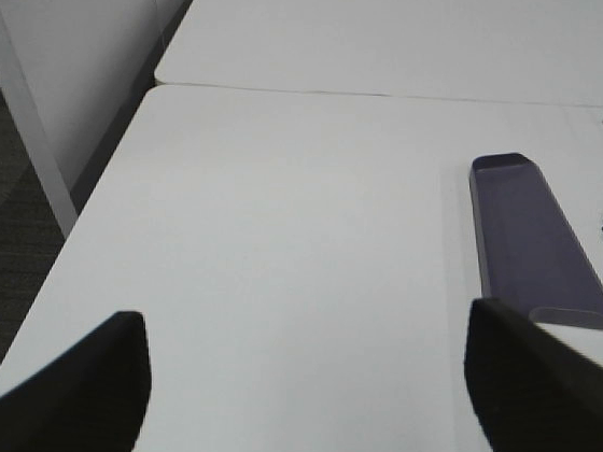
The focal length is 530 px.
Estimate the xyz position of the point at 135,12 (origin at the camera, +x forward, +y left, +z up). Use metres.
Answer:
(0.656, 0.207, 0.267)

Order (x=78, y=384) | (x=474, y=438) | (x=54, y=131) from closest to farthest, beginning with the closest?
1. (x=78, y=384)
2. (x=474, y=438)
3. (x=54, y=131)

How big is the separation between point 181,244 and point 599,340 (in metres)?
0.356

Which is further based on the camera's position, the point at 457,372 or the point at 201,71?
the point at 201,71

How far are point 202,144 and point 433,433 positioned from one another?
0.360 m

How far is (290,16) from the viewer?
0.750 meters

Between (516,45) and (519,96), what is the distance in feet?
0.384

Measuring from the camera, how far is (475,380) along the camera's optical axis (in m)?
0.117

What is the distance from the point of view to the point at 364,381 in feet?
1.322

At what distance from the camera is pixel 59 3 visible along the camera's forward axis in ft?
1.578

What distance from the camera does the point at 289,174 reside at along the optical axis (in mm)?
543

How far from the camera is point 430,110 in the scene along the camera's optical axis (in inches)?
24.27

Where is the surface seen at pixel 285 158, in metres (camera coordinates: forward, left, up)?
(0.558, 0.017, 0.071)

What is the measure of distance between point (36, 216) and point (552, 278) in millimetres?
1308

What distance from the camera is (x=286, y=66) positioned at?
670 millimetres

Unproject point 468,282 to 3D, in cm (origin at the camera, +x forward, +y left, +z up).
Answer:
(46.2, -14.4, -4.8)

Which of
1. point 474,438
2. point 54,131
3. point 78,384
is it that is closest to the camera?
point 78,384

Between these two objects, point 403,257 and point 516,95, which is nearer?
point 403,257

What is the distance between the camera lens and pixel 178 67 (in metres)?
0.665

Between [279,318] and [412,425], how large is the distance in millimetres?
128

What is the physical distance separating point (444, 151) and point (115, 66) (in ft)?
1.282

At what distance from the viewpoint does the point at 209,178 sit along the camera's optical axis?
0.537 m

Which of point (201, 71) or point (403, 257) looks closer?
point (403, 257)
